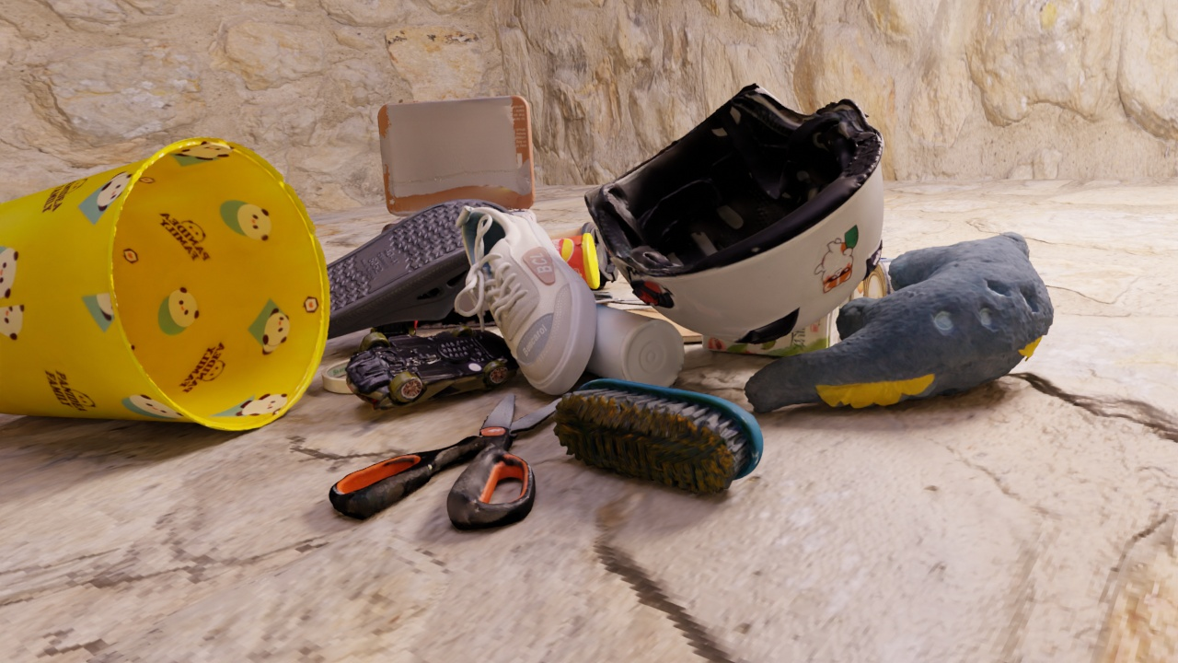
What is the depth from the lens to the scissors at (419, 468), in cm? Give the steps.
Edge pixels: (335, 509), (559, 399)
Physical size across the line of sight ≈ 17.0 cm
Apparent size = sqrt((559 - 335)^2 + (509 - 399)^2) = 250 px
Focal length ≈ 840 px
Depth = focal length * physical size / apparent size = 840 * 17.0 / 250 = 57.1 cm
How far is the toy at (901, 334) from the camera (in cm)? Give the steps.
Edge pixels: (747, 381), (1053, 322)
Physical size across the line of sight ≈ 24.9 cm
Apparent size = sqrt((1053 - 747)^2 + (381 - 322)^2) = 312 px
Depth = focal length * physical size / apparent size = 840 * 24.9 / 312 = 67.0 cm
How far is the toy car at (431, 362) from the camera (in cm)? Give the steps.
Edge pixels: (346, 372), (516, 363)
Physical size across the line of sight ≈ 14.6 cm
Apparent size = sqrt((516 - 346)^2 + (372 - 363)^2) = 170 px
Depth = focal length * physical size / apparent size = 840 * 14.6 / 170 = 72.1 cm
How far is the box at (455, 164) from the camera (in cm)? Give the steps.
Edge pixels: (379, 152), (533, 152)
Physical size across the line of sight ≈ 18.0 cm
Apparent size = 533 - 379 = 154 px
Depth = focal length * physical size / apparent size = 840 * 18.0 / 154 = 98.2 cm
